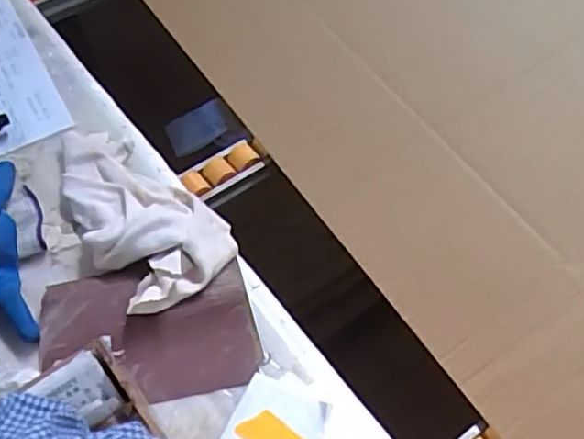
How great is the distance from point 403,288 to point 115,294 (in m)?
0.242

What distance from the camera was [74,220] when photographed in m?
0.536

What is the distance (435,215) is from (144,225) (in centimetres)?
25.2

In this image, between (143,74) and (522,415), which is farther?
(143,74)

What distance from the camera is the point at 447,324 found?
0.517 m

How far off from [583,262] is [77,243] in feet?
1.360

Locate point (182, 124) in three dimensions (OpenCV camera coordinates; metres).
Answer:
(-0.221, -0.192, 1.280)

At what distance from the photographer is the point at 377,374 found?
932mm

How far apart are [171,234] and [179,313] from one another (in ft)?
0.201

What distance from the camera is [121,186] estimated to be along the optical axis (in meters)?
0.535

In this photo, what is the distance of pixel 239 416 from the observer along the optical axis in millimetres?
437

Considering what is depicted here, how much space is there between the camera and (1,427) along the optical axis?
334 millimetres

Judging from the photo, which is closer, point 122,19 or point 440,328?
point 440,328

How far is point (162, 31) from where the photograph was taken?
79.1 cm

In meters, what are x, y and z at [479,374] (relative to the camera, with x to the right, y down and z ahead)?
(0.146, 0.121, 0.492)

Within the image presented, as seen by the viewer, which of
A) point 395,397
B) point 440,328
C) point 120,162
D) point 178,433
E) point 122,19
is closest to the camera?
point 178,433

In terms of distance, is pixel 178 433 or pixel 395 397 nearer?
pixel 178 433

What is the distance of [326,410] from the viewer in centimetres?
43.0

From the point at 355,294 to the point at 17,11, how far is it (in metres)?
0.662

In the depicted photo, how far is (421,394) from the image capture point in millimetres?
891

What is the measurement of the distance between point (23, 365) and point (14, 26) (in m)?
0.379

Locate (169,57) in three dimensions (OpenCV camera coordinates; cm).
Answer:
(-16.5, -21.7, 84.8)

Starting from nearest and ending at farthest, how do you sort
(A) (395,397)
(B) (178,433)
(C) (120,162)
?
(B) (178,433)
(C) (120,162)
(A) (395,397)
